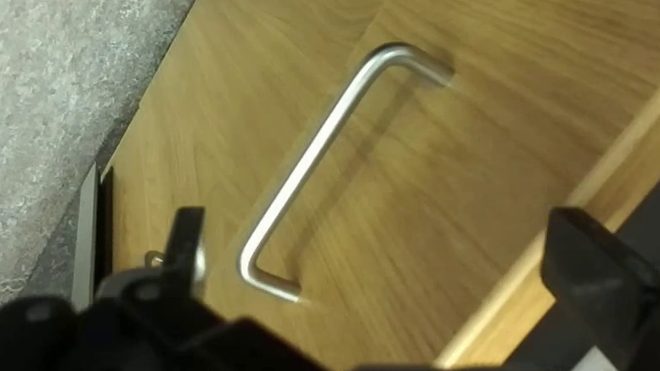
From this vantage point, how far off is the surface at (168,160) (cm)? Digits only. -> 62.2
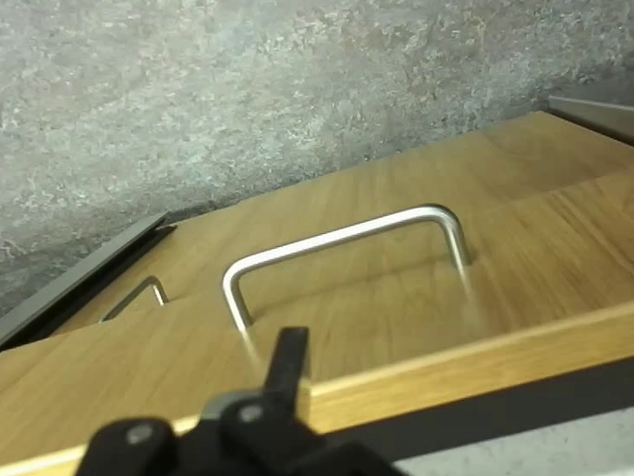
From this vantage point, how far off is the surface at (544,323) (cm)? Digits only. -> 19.9
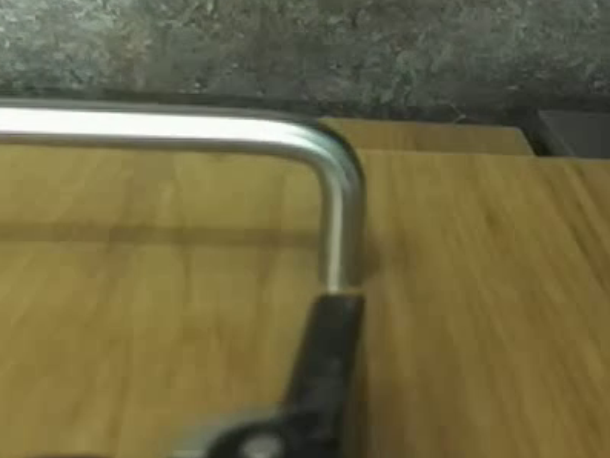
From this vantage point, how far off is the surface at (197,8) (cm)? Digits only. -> 95.2
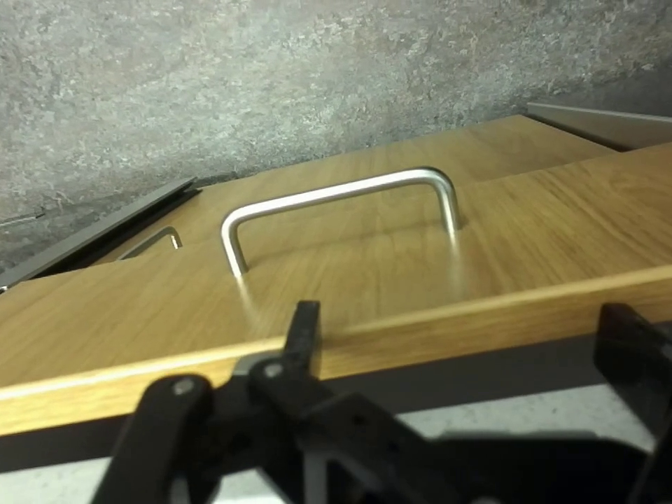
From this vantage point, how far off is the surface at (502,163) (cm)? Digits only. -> 51.8
